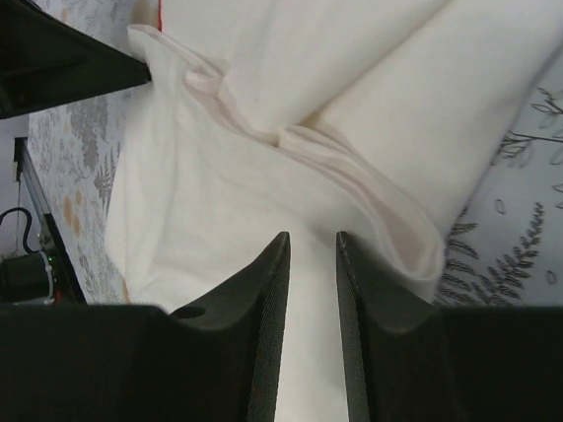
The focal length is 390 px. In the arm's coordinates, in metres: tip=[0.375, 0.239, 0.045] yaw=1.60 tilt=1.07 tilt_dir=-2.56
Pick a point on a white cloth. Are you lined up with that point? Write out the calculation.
White cloth: pixel (426, 61)
Spot straight below the gripper: (335, 236)
Error right in the picture ~ 0.038 m
Error up in the picture ~ 0.065 m
Picture right, in the arm's axes = (cos(yaw), sin(yaw)) = (cos(1.60), sin(1.60)) = (-0.029, 1.000)
Picture up, in the arm's axes = (-sin(yaw), cos(yaw)) = (-1.000, -0.029)
Move = error right * picture right + error up * picture up = 0.038 * (-0.029, 1.000) + 0.065 * (-1.000, -0.029) = (-0.066, 0.036) m
Goal = tip + move = (0.375, 0.239) + (-0.066, 0.036) = (0.309, 0.275) m
Length of the move = sqrt((-0.066)**2 + 0.036**2) = 0.075 m
Lined up (within 0.02 m)? 0.075 >= 0.02, so no
